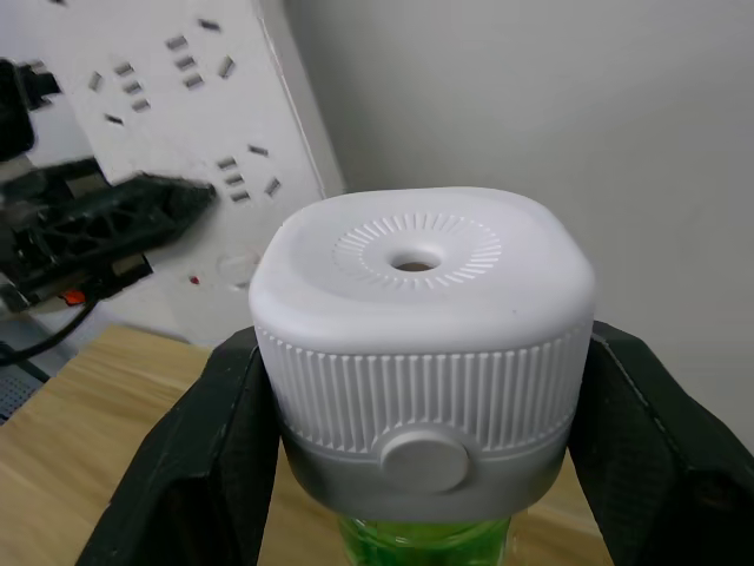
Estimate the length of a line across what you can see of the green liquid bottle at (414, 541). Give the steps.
Actual size ~ 3.2 cm
Edge pixels: (344, 541), (504, 542)
Size in pixels = sqrt((504 - 344)**2 + (542 - 541)**2) = 160 px
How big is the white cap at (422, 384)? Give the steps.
Actual size ~ 6.6 cm
Edge pixels: (422, 189), (422, 521)
Size in pixels = 521 - 189 = 332 px
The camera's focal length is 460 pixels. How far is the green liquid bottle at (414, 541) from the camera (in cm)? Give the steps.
Depth = focal length * actual size / size in pixels = 460 * 3.2 / 160 = 9.2 cm
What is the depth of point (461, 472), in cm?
6.7
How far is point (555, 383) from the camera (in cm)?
6.6
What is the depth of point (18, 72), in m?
0.186
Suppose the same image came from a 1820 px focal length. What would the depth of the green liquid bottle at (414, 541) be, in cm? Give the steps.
Depth = focal length * actual size / size in pixels = 1820 * 3.2 / 160 = 36.4 cm
